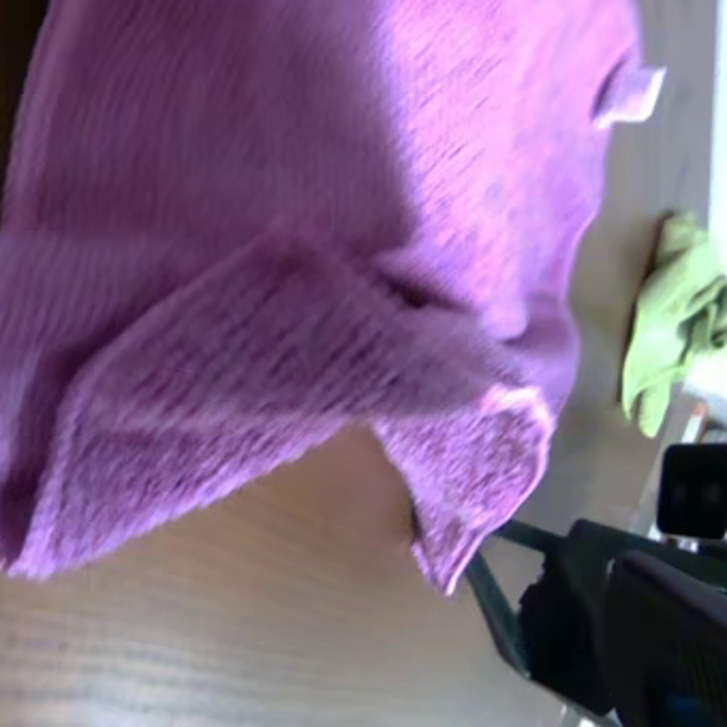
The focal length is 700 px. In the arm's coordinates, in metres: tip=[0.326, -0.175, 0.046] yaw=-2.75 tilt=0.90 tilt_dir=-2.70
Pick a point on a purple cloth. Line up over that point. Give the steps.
Purple cloth: at (157, 366)
Going straight down, the gripper lands at: (112, 500)
Error right in the image ≈ 0.007 m
Error up in the image ≈ 0.023 m
Image right, in the arm's axes = (cos(yaw), sin(yaw)) = (cos(-2.75), sin(-2.75)) = (-0.924, -0.382)
Image up, in the arm's axes = (-sin(yaw), cos(yaw)) = (0.382, -0.924)
Move = error right × image right + error up × image up = 0.007 × (-0.924, -0.382) + 0.023 × (0.382, -0.924) = (0.002, -0.024) m
Goal = tip + move = (0.326, -0.175) + (0.002, -0.024) = (0.328, -0.199) m
Length of the move = √(0.002² + (-0.024)²) = 0.024 m
Lined up already (within 0.02 m)? 0.024 ≥ 0.02, so no
